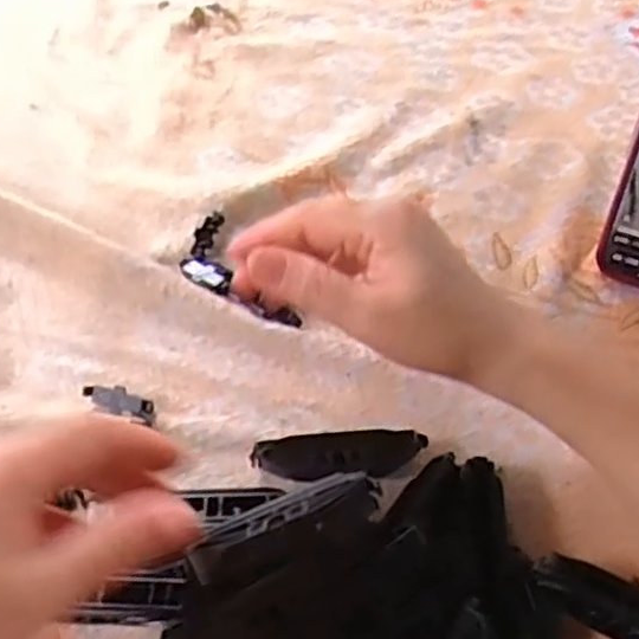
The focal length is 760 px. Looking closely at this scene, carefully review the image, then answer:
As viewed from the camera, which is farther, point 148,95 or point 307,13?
point 307,13

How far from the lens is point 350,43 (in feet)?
1.826

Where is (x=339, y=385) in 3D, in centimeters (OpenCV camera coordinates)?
(1.0, 3.4, 38.8)

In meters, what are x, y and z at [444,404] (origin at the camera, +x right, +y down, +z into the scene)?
(0.063, 0.043, 0.374)

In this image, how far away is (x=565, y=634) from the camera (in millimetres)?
298

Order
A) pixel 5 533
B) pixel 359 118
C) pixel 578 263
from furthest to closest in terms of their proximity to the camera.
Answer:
pixel 359 118
pixel 578 263
pixel 5 533

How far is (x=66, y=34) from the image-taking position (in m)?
0.572

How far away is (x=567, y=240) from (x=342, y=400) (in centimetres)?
16.1

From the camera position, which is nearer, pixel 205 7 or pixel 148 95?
pixel 148 95

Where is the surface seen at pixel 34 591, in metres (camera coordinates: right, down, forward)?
(-0.082, 0.079, 0.219)

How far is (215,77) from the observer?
53.9 cm

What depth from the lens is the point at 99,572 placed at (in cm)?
23.2

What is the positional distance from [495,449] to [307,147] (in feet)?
0.761

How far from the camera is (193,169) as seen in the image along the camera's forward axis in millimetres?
482

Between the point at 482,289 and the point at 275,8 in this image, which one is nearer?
the point at 482,289

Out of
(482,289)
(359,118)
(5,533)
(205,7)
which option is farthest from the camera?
(205,7)

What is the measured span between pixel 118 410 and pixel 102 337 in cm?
5.2

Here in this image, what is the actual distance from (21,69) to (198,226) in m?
0.206

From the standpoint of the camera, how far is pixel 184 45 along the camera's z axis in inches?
21.88

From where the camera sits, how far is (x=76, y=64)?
1.811ft

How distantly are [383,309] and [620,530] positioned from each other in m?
0.145

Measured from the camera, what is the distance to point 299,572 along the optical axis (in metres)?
0.277

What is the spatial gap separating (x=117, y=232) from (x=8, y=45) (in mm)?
202
